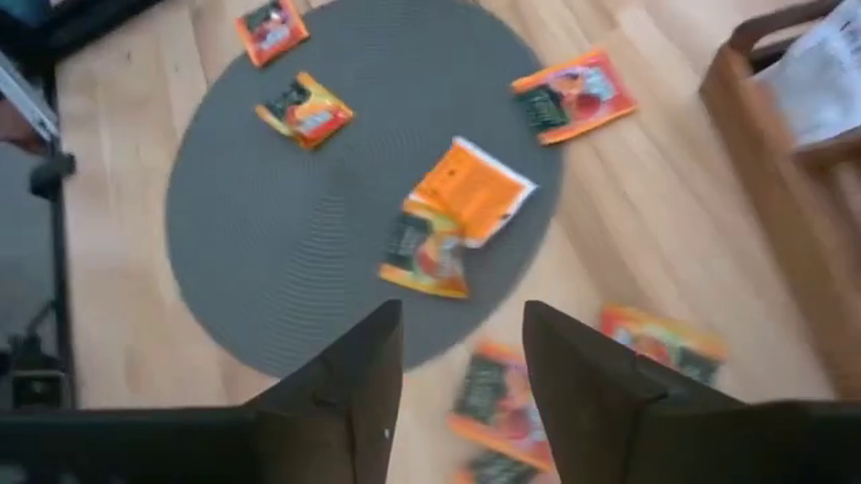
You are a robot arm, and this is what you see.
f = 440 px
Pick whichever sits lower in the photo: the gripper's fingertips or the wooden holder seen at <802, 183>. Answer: the gripper's fingertips
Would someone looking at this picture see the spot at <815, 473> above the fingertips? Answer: no
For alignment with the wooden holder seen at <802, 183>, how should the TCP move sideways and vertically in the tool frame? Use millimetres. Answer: right 200 mm, up 3 mm
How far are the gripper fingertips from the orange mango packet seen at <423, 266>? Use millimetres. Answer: 221 mm
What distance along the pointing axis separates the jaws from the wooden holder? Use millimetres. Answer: 143 mm
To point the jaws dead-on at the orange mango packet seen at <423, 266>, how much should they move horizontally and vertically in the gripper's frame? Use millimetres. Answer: left 13 mm, down 76 mm
